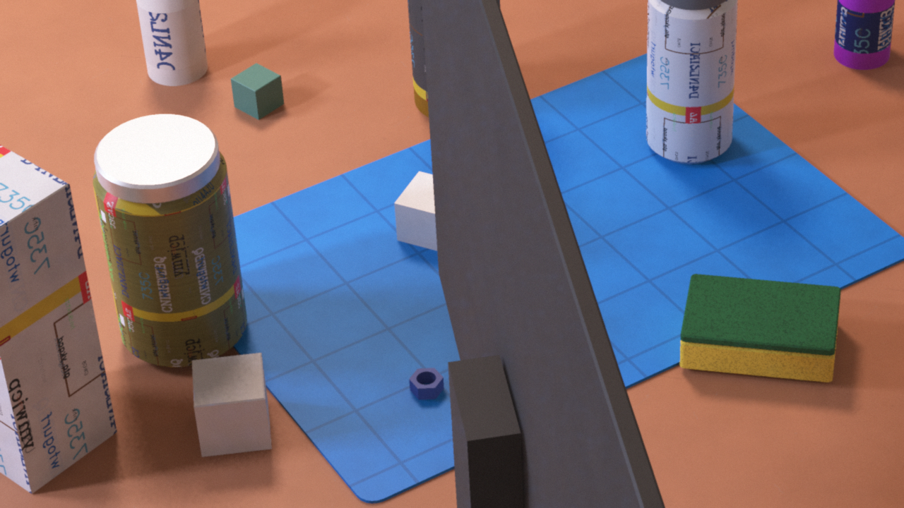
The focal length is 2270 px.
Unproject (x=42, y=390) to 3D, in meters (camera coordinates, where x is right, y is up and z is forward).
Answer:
(-0.251, -0.084, 1.389)

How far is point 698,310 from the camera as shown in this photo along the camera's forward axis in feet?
4.852

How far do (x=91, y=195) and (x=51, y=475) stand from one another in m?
0.294

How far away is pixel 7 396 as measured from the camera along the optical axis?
4.495 ft

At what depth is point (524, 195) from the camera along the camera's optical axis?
3.041 feet

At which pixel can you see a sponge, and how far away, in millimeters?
[760, 327], 1463 millimeters

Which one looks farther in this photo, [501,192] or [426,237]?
[426,237]

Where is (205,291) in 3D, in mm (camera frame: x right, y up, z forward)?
(-159, -24, 1465)

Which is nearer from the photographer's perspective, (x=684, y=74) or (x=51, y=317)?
(x=51, y=317)

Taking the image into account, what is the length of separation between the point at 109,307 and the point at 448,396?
25.5 cm

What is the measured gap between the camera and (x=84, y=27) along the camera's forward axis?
1.831 meters

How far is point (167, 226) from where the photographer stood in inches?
55.97

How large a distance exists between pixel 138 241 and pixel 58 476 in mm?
157

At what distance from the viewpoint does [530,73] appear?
1.753 m

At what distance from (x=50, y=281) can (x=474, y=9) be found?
1.466ft

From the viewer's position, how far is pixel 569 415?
2.900 feet

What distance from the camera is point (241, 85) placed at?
1713mm

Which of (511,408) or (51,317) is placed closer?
(511,408)
